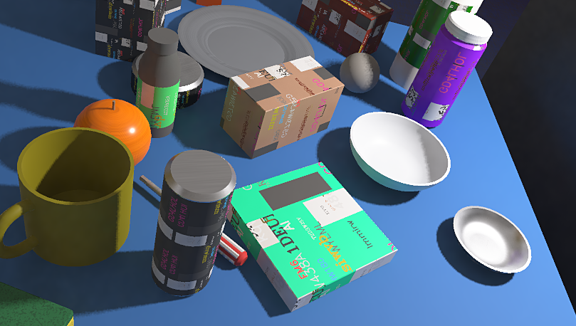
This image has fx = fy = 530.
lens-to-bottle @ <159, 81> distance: 537 millimeters.
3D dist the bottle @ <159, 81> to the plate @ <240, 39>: 265 millimeters.
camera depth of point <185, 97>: 621 millimeters.
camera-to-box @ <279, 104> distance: 572 millimeters.
